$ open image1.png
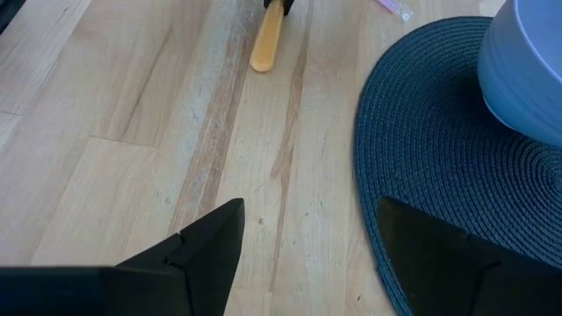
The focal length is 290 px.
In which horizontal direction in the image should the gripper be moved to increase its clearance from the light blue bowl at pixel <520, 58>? left
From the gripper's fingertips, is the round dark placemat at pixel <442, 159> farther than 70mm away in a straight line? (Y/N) Y.
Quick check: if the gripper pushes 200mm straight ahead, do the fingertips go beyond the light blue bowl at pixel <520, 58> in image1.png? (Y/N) Y.
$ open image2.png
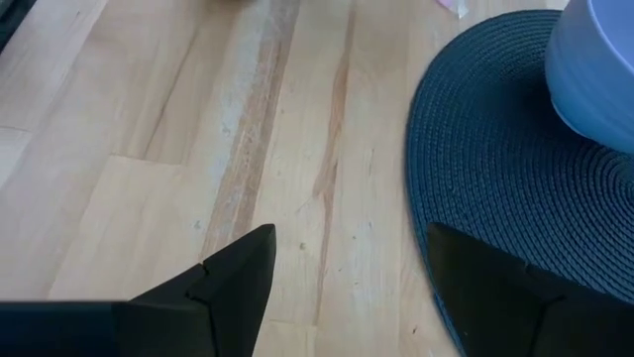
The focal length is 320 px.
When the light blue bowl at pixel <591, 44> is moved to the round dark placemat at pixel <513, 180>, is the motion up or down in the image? down
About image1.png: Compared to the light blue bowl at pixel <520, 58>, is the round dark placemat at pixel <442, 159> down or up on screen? down
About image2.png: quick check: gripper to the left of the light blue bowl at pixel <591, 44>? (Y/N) Y.
